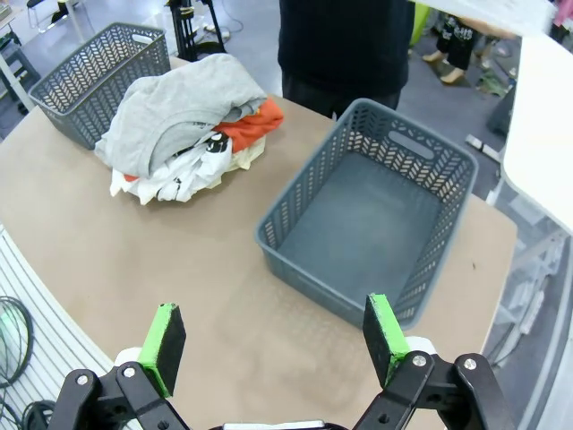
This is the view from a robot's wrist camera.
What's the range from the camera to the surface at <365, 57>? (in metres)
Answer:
That's 0.657 metres.
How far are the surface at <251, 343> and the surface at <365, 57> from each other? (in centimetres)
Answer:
I'd say 62.8 centimetres.
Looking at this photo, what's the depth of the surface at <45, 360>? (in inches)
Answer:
That's 21.0 inches.
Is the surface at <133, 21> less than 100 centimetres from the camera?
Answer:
no
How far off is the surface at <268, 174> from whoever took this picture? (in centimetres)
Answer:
57.5 centimetres.
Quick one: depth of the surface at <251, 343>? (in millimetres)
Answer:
That's 447 millimetres.
